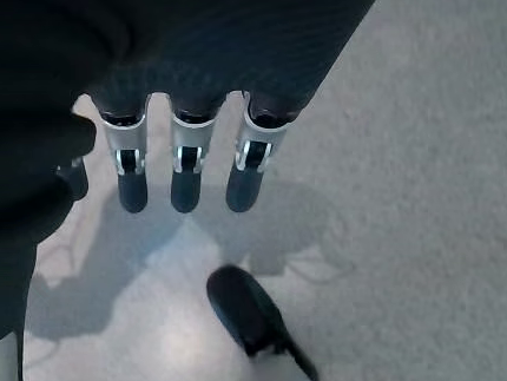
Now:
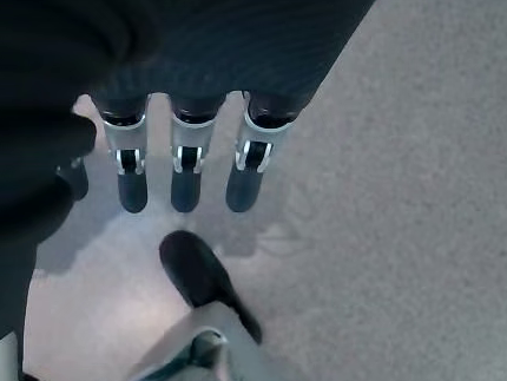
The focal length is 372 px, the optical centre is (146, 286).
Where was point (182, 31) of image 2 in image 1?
on the gripper
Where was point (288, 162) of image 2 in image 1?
[343, 195]
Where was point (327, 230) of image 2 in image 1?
[388, 266]
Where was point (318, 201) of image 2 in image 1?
[378, 235]
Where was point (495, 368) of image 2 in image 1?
out of view
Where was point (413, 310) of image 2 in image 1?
[490, 354]
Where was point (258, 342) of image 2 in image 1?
out of view
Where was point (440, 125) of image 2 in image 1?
out of view
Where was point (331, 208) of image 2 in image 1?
[393, 243]
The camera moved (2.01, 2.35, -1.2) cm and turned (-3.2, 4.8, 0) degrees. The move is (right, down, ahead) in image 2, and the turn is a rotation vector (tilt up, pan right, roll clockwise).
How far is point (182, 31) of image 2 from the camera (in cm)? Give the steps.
In image 1: it moves with the camera, so can't triangulate
Depth by eye: about 8.0 cm
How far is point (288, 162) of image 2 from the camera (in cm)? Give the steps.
In image 1: (343, 195)
Lens distortion: small
Corrected for the turn = (343, 195) rotated by (3.2, -4.8, 0) degrees = (307, 177)
Parallax in x = 307 - 288 = 19 px
Pixels from centre = 307 - 146 = 161 px
Depth = (focal length * move right - pixels from centre * move ahead) / parallax = (372 * 2.01 - 161 * (-1.2)) / 19 = (747.72 - (-193.2)) / 19 = 940.92 / 19 = 49.5 cm
